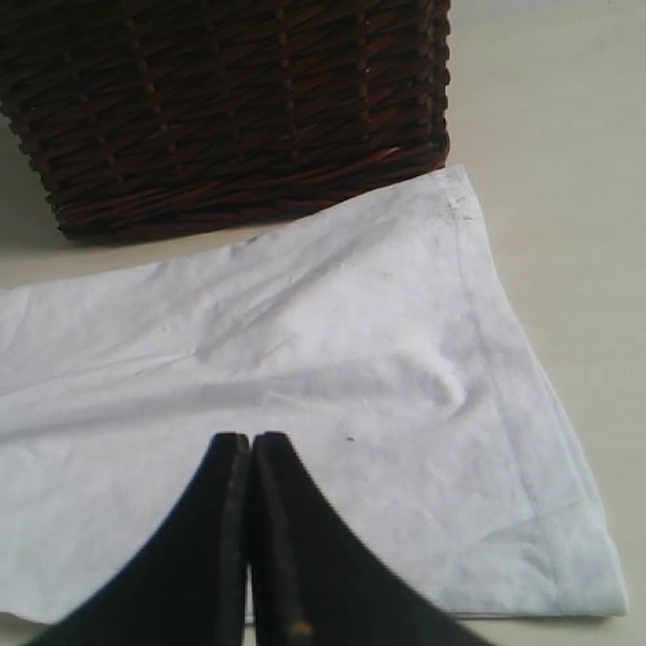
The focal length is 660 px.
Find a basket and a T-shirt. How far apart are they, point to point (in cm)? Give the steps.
Basket: at (224, 94), depth ≈ 40.3 cm
T-shirt: at (224, 350), depth ≈ 36.8 cm
Gap in the image plane ≈ 15.3 cm
Depth gap = 40.3 - 36.8 = 3.5 cm
Distance = √(gap in the image plane² + depth gap²) = √(15.3² + 3.5²) = 15.7 cm
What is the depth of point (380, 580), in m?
0.07
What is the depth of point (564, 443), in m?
0.29
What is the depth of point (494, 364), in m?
0.33
